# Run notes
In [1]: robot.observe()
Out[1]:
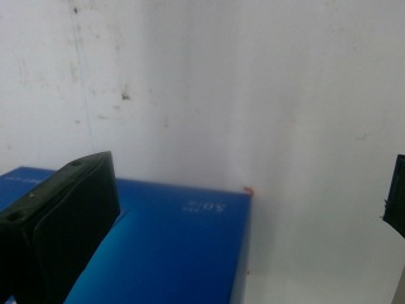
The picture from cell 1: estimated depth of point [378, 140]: 202 millimeters
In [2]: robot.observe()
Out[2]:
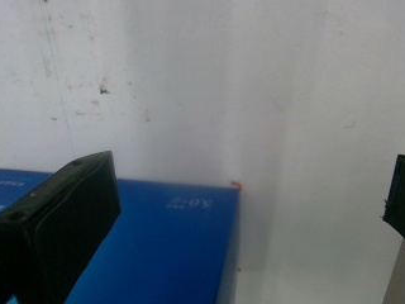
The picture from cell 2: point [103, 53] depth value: 221 millimeters
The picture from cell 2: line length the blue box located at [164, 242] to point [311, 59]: 160 millimeters
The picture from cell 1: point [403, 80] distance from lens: 184 millimeters
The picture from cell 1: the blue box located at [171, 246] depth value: 186 millimeters
